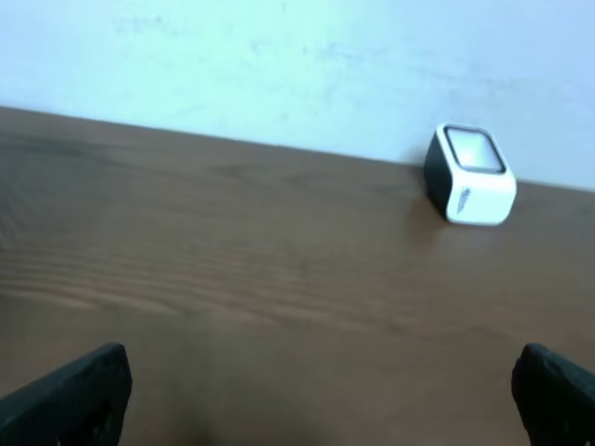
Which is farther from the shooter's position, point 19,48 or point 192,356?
point 19,48

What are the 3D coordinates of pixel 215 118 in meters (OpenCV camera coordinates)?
(-0.114, -0.147, 0.571)

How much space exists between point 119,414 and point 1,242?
1.067 feet

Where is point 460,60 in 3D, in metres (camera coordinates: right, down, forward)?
(0.224, -0.223, 0.537)

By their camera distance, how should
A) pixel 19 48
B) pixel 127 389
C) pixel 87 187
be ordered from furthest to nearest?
1. pixel 19 48
2. pixel 87 187
3. pixel 127 389

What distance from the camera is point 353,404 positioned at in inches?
10.49

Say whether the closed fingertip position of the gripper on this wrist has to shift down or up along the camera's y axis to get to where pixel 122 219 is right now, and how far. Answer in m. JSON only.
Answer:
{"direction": "up", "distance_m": 0.037}

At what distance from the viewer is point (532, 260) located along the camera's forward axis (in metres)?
0.447

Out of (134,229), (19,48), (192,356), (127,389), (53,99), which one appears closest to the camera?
(127,389)

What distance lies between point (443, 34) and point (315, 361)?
45.3cm

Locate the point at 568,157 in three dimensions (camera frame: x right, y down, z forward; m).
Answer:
(0.443, -0.107, 0.629)

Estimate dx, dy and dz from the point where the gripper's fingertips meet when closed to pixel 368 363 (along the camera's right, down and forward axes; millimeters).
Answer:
(49, 71, 201)

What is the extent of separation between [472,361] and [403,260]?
0.125 meters

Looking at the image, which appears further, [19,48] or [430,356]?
[19,48]

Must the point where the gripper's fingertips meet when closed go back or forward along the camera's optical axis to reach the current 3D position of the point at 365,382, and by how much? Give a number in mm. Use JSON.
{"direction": "forward", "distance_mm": 187}

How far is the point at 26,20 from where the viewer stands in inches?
19.53

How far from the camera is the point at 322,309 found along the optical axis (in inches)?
13.22

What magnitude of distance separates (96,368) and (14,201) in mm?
386

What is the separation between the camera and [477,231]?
482mm

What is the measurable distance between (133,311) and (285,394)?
0.428 feet

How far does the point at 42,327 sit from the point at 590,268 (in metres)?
0.546

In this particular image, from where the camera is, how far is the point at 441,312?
351 mm

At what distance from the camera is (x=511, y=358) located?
0.318 m

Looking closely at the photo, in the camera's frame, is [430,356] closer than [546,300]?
Yes

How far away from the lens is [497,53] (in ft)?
1.750

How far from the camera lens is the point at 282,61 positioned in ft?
1.743

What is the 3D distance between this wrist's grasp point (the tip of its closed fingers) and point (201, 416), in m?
0.184
